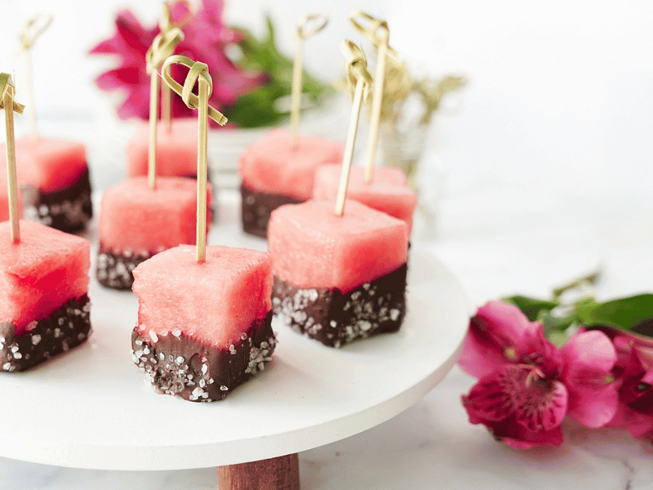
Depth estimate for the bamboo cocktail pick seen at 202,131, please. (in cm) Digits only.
34.8
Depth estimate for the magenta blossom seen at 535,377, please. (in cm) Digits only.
39.1
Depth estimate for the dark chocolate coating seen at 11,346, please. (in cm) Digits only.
36.4
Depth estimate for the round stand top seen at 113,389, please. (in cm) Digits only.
35.9
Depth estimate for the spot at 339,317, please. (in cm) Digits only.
38.2
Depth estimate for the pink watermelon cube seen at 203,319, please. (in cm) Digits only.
34.6
